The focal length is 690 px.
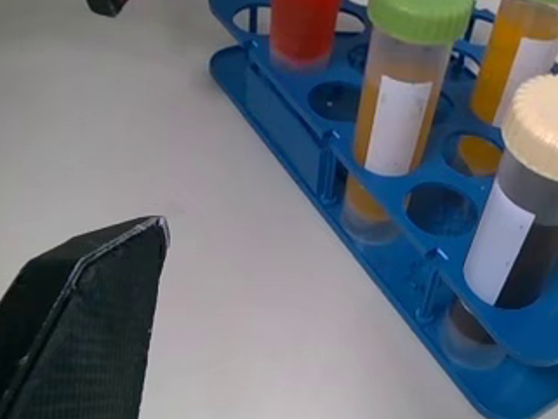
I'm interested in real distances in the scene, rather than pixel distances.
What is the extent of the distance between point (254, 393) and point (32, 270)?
0.589 feet

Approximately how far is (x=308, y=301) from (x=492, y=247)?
8.9 centimetres

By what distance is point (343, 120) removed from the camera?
0.966 feet

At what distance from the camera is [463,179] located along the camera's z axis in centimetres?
26.3

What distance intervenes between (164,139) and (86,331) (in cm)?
26.4

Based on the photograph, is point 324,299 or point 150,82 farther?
point 150,82

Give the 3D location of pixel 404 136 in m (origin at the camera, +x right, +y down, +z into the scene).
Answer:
(0.046, -0.027, 0.249)

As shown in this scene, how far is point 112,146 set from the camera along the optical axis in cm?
32.7

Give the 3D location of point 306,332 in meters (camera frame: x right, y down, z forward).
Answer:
(0.011, 0.047, 0.265)

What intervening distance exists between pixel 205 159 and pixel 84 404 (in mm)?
255

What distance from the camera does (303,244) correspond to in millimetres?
295

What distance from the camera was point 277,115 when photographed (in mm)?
314

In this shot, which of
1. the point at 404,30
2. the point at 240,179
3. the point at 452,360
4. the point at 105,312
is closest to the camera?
the point at 105,312

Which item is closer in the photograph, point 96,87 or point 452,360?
point 452,360

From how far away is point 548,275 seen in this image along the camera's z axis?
0.214m

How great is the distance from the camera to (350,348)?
0.261 metres

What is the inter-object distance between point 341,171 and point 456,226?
5.9cm

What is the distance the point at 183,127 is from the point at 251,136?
0.033m

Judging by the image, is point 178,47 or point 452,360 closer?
point 452,360

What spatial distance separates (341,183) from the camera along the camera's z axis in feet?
0.973

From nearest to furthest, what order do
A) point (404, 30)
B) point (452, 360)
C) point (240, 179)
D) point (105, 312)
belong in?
1. point (105, 312)
2. point (404, 30)
3. point (452, 360)
4. point (240, 179)

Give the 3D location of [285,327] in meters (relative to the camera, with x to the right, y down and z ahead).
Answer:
(0.003, 0.045, 0.266)

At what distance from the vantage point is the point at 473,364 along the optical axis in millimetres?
250
